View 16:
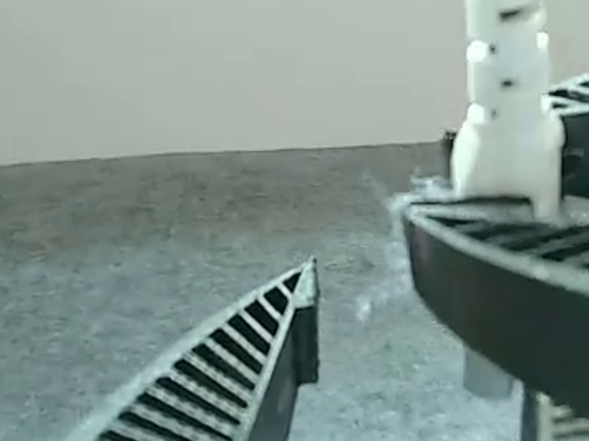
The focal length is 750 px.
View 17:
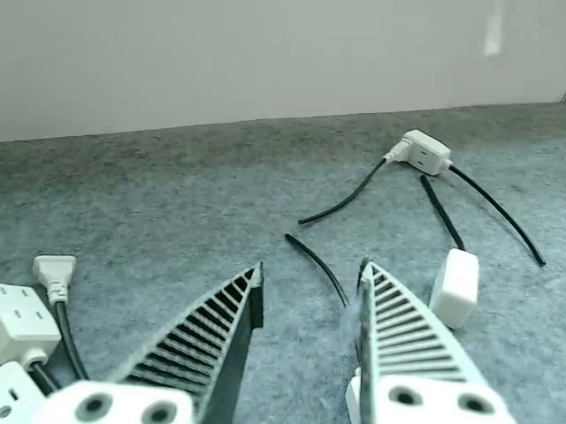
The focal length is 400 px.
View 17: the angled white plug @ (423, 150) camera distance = 39.8 cm
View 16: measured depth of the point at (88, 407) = 31.7 cm
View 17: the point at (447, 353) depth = 8.8 cm
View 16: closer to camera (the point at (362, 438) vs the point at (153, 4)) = the point at (362, 438)
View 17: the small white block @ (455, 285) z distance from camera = 23.6 cm
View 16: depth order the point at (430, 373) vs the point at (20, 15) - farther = the point at (20, 15)
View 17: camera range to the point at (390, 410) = 7.1 cm
